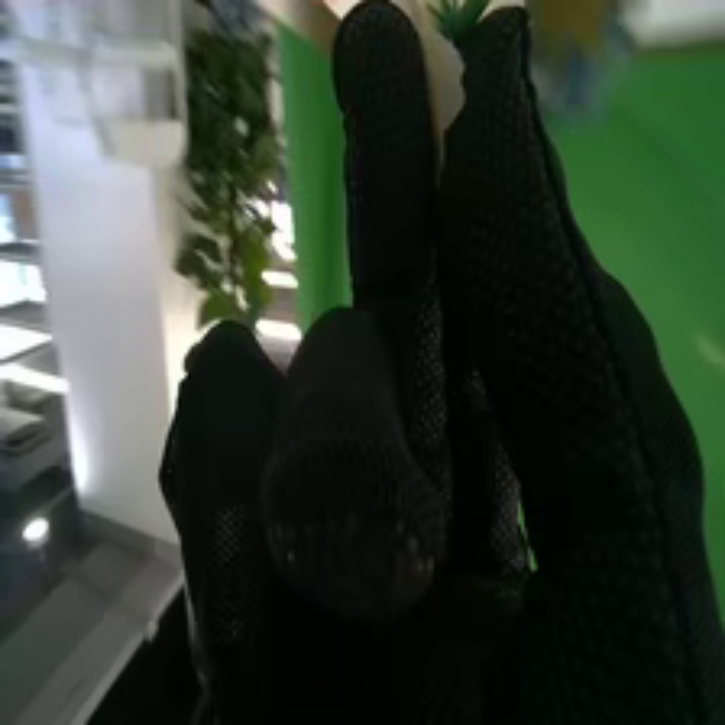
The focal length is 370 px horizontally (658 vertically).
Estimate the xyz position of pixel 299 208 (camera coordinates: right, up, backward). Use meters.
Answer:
(-0.236, 0.302, -1.296)

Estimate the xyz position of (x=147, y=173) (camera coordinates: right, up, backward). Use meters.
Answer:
(-1.413, 0.680, -2.345)

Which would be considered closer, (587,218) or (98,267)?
(587,218)

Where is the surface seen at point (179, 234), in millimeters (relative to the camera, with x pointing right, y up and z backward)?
(-1321, 500, -2579)

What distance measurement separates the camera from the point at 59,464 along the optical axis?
10.324ft

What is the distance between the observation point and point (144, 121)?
221.5 cm

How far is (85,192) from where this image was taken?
2436 mm

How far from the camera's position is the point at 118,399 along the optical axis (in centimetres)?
265.2

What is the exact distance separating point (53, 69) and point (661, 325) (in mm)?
3194

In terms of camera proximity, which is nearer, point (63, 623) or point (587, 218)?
point (587, 218)

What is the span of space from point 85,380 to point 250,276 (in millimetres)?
1270

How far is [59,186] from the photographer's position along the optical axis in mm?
2466

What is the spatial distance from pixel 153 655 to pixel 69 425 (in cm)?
120.7

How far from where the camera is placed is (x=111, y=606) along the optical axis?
2.474 m

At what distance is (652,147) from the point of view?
932 millimetres

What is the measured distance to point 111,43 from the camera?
2.117m

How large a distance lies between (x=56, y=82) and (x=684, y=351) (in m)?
3.245

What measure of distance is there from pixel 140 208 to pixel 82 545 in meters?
1.589

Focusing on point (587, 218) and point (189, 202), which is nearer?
point (587, 218)

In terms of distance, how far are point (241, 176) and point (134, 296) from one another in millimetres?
864

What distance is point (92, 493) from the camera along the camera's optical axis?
2824 millimetres
